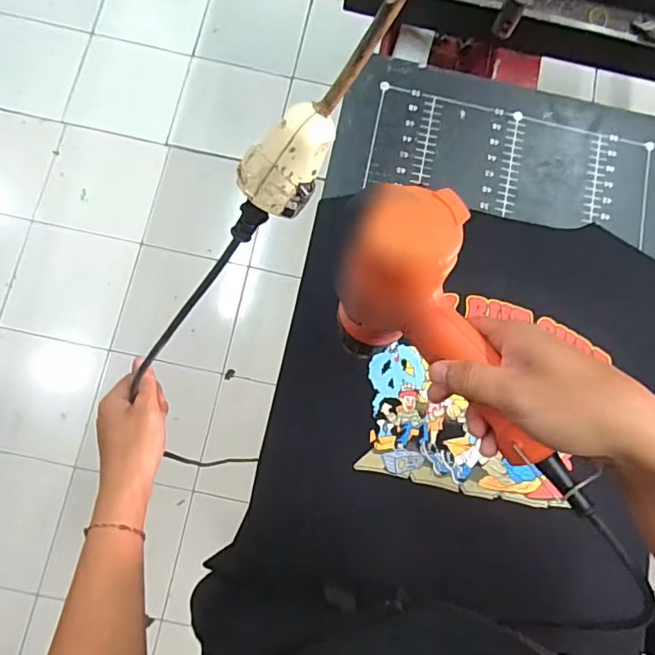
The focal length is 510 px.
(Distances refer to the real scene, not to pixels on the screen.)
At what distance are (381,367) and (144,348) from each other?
3.575ft

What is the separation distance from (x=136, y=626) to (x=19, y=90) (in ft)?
5.57

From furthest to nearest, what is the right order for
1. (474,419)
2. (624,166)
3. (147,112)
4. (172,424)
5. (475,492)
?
(147,112) > (172,424) > (624,166) > (475,492) > (474,419)

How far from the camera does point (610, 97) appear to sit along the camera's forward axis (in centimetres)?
169.5

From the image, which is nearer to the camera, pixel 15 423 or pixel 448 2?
pixel 448 2

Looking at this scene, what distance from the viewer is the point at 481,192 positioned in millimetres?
578

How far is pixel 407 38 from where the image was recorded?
2.289 feet

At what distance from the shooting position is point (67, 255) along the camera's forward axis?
57.20 inches

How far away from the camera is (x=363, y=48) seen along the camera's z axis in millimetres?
259

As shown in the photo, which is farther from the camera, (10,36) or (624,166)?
(10,36)

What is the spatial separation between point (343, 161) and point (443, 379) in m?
0.35

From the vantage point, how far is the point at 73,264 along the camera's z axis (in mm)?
1454

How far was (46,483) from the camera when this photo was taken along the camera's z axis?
1470 millimetres

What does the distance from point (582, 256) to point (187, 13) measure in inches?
61.64

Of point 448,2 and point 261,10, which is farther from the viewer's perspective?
point 261,10

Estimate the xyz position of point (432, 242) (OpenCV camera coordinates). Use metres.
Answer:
(0.066, -0.054, 0.324)

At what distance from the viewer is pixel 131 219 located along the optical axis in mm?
1477

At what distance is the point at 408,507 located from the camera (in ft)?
1.66

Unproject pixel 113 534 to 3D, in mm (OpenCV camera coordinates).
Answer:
(-169, 163, 404)

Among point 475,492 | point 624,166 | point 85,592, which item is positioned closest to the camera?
point 85,592

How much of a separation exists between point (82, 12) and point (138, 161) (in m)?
0.55

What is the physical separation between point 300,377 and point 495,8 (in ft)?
1.62

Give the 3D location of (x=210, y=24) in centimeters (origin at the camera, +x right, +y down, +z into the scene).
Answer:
(-37.1, -96.0, 162.0)
